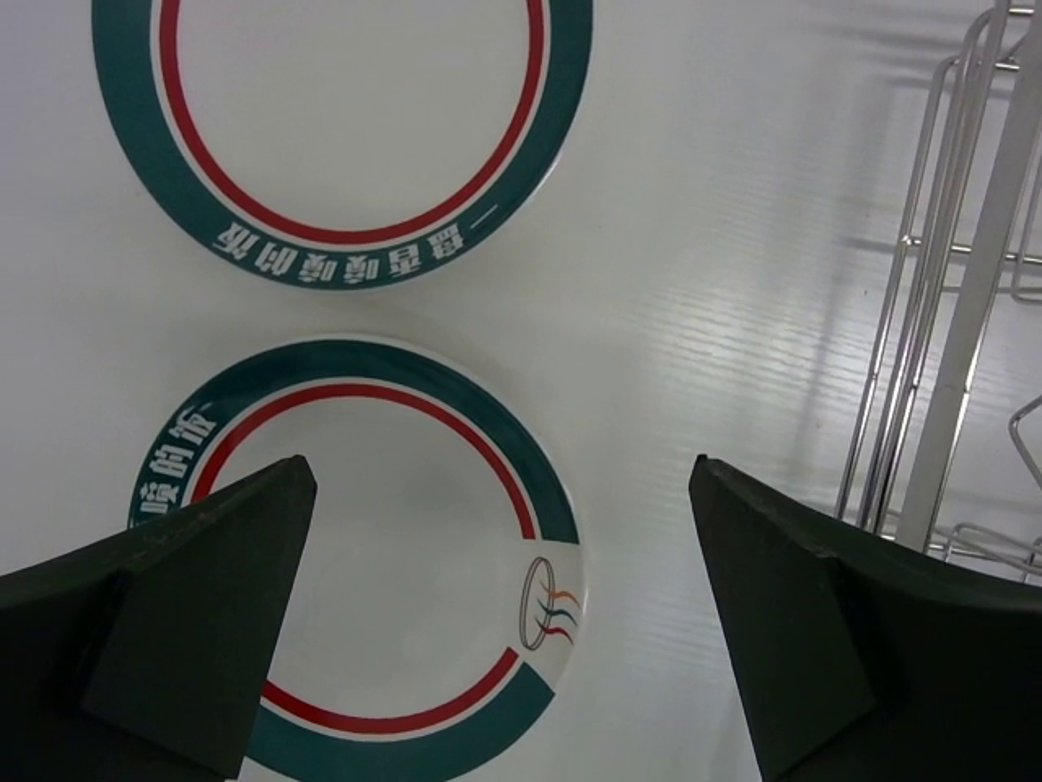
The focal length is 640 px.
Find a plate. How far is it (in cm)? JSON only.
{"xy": [337, 145], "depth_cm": 26.5}
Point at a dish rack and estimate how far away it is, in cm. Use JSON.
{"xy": [1000, 56], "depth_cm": 23.9}
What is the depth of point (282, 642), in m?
0.29
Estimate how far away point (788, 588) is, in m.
0.10
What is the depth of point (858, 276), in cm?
25.3
